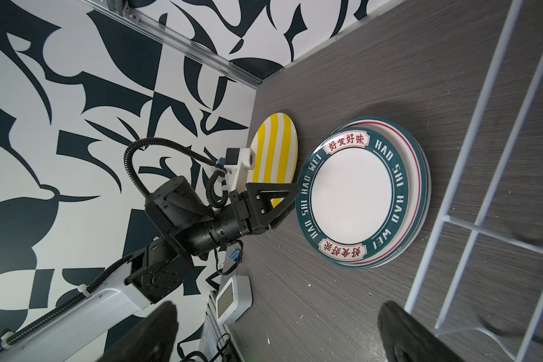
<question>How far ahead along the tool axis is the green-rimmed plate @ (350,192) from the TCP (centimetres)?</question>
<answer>Projected onto the approach axis, the distance from the fingertips to the green-rimmed plate @ (350,192) comes to 21.6 cm.</answer>
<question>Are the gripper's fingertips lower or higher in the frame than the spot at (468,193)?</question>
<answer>The gripper's fingertips are lower in the frame.</answer>
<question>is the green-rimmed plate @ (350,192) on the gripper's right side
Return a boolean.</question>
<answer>True</answer>
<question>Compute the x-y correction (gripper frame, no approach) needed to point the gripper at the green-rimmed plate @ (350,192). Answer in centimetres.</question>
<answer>In the tool frame, pointing the fingers straight at the green-rimmed plate @ (350,192) calls for a shift of 9.4 cm right and 5.4 cm down.</answer>
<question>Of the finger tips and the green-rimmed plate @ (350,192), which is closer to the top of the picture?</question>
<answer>The green-rimmed plate @ (350,192) is closer to the top edge than the finger tips.</answer>
